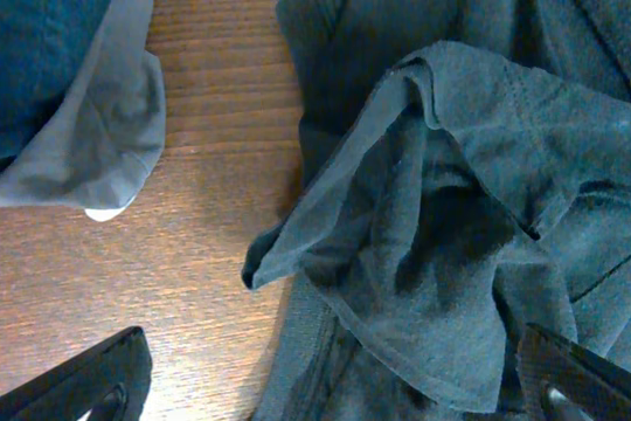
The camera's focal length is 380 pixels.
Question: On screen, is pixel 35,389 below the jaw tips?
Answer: yes

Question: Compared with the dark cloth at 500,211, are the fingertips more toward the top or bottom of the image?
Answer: bottom

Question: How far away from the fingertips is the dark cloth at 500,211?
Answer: 10.2 cm

